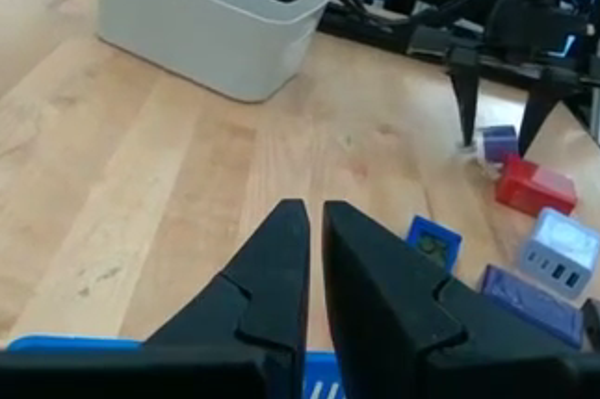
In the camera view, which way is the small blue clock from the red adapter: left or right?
left
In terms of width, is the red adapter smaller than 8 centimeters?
yes
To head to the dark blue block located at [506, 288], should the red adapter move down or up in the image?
down
